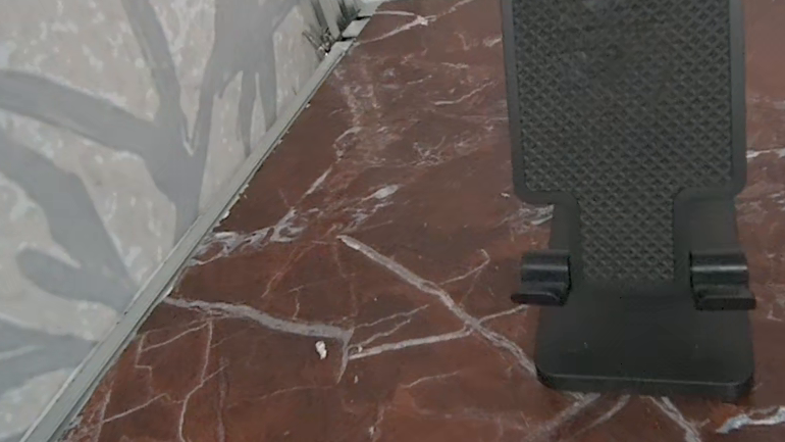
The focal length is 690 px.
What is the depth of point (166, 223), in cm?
43.7
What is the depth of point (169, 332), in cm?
31.0
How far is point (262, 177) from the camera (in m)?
0.382
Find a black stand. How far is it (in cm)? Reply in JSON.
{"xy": [623, 34], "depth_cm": 20.1}
